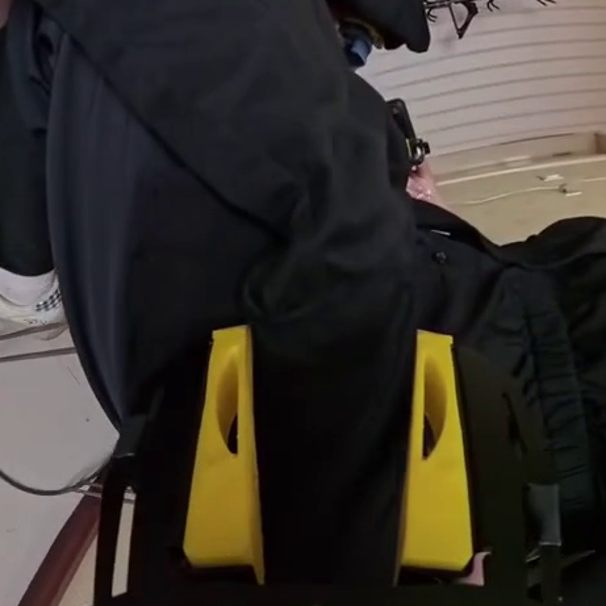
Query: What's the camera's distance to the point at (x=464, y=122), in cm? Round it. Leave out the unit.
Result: 235
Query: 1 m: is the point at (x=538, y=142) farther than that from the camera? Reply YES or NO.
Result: YES
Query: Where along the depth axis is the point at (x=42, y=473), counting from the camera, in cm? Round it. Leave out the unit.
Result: 66
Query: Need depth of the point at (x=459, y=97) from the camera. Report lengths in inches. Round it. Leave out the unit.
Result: 89
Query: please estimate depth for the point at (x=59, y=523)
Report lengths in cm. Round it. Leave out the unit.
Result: 67
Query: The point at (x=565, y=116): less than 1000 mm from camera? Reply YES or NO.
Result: NO
